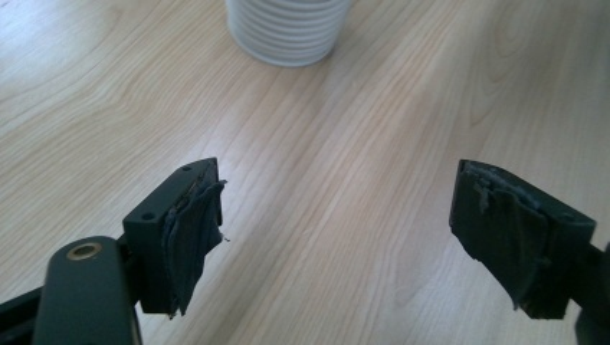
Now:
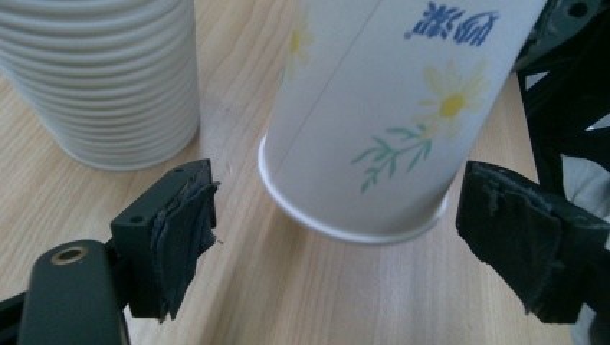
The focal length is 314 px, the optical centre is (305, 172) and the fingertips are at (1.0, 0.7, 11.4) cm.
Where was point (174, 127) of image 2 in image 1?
[319, 36]
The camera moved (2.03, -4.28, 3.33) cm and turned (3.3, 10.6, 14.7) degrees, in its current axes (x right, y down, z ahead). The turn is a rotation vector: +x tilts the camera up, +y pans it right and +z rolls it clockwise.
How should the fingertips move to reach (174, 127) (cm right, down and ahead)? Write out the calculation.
Same point in image 1: (319, 36)
Lens distortion: small
Corrected for the turn = (319, 36) rotated by (-3.3, -10.6, -14.7) degrees = (229, 63)
Disparity in y = 63 − 127 = -64 px
Pixels from centre = 63 − 172 = -109 px
Depth = (focal length × move down − pixels from centre × move ahead) / disparity = (314 × (-4.28) − (-109) × 3.33) / (-64) = (-1343.92 − (-362.97)) / (-64) = -980.95 / (-64) = 15.3 cm
Right of the camera = (x − centre x) × depth / focal length = (174 − 305) × 15.3 / 314 = -6.4 cm
Down from the camera = (y − centre y) × depth / focal length = (127 − 172) × 15.3 / 314 = -2.2 cm
Offset = (right, down, depth) − fingertips = (-6.4, -2.2, 15.3) − (1.0, 0.7, 11.4) = (-7.4, -2.9, 3.9) cm
Between the fingers? no
